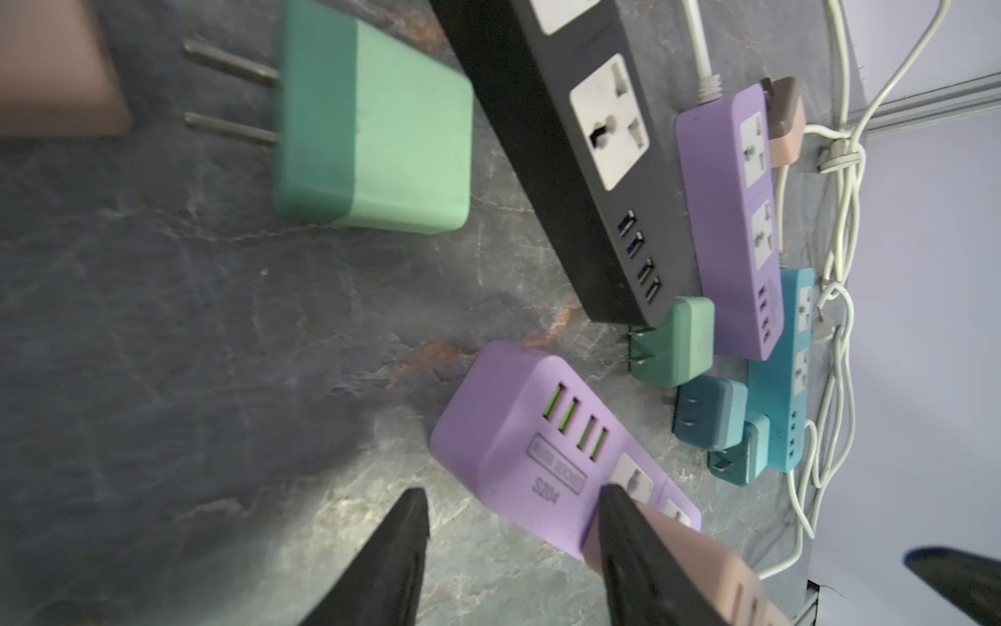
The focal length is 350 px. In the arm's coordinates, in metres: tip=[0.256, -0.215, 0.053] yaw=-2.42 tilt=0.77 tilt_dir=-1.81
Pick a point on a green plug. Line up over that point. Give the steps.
Green plug: at (669, 350)
Where the gripper would land: (481, 493)
Error right in the image ≈ 0.115 m
Error up in the image ≈ 0.026 m
Image right, in the arm's axes = (cos(yaw), sin(yaw)) = (cos(-2.42), sin(-2.42)) = (-0.751, -0.661)
Image up, in the arm's axes = (-sin(yaw), cos(yaw)) = (0.661, -0.751)
Move = error right × image right + error up × image up = 0.115 × (-0.751, -0.661) + 0.026 × (0.661, -0.751) = (-0.069, -0.096) m
Target = tip + move = (0.256, -0.215) + (-0.069, -0.096) = (0.187, -0.311) m
Distance to move = √((-0.069)² + (-0.096)²) = 0.118 m
Lined up to begin with (within 0.02 m)? 0.118 ≥ 0.02, so no
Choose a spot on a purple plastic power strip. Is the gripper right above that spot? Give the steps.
Purple plastic power strip: at (529, 440)
Where the gripper would land: (481, 493)
Error right in the image ≈ 0.017 m
Error up in the image ≈ 0.010 m
Image right, in the arm's axes = (cos(yaw), sin(yaw)) = (cos(-2.42), sin(-2.42)) = (-0.751, -0.661)
Image up, in the arm's axes = (-sin(yaw), cos(yaw)) = (0.661, -0.751)
Move = error right × image right + error up × image up = 0.017 × (-0.751, -0.661) + 0.010 × (0.661, -0.751) = (-0.006, -0.019) m
Target = tip + move = (0.256, -0.215) + (-0.006, -0.019) = (0.250, -0.234) m
Distance to move = √((-0.006)² + (-0.019)²) = 0.01992 m
Lined up (within 0.02 m)? 0.01992 < 0.02, so yes
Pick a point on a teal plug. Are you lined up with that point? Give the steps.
Teal plug: at (710, 409)
Where the gripper would land: (481, 493)
Error right in the image ≈ 0.172 m
Error up in the image ≈ -0.014 m, ignoring height (the point only appears above the landing spot because of the viewpoint)
Image right, in the arm's axes = (cos(yaw), sin(yaw)) = (cos(-2.42), sin(-2.42)) = (-0.751, -0.661)
Image up, in the arm's axes = (-sin(yaw), cos(yaw)) = (0.661, -0.751)
Move = error right × image right + error up × image up = 0.172 × (-0.751, -0.661) + (-0.014) × (0.661, -0.751) = (-0.138, -0.103) m
Target = tip + move = (0.256, -0.215) + (-0.138, -0.103) = (0.118, -0.318) m
Distance to move = √((-0.138)² + (-0.103)²) = 0.172 m
Lined up (within 0.02 m)? 0.172 ≥ 0.02, so no
